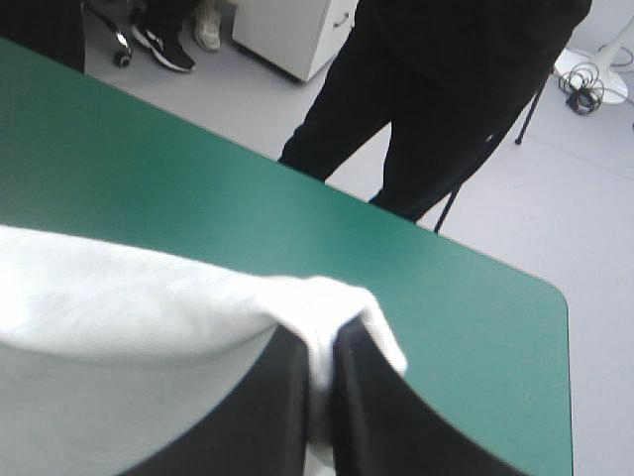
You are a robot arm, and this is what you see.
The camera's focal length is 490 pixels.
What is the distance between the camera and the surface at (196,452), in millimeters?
63 millimeters
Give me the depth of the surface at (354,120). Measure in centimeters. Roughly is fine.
108 centimeters
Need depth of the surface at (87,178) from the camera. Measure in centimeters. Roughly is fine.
63 centimeters
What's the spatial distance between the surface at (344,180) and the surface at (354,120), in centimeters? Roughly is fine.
71 centimeters
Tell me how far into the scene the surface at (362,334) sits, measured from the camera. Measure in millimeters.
103 millimeters
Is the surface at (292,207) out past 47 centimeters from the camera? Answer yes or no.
yes
